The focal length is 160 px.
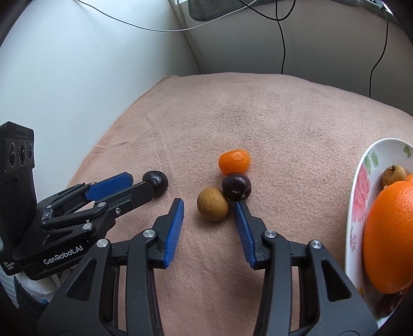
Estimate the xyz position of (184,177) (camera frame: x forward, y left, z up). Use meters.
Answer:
(0.161, 0.024, -0.015)

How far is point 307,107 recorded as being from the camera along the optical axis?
0.525 feet

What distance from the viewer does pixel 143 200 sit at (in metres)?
0.125

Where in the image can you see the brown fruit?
[213,204]

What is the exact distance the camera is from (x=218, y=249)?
10.9 centimetres

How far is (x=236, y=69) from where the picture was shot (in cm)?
37.8

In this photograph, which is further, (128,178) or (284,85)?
(284,85)

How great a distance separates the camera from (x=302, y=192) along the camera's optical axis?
11.3cm

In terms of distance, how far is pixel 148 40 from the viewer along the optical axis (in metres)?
0.276

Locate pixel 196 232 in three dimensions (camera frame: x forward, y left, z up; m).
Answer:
(0.123, 0.009, -0.057)

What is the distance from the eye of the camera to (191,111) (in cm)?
22.3

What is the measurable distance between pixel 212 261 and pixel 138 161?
0.154 m

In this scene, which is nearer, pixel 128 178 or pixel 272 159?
pixel 272 159

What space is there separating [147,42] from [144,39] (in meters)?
0.013

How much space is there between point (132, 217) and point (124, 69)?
0.968ft

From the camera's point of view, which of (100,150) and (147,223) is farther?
(100,150)

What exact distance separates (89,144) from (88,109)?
6.8 centimetres

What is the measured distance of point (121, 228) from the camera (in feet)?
0.476
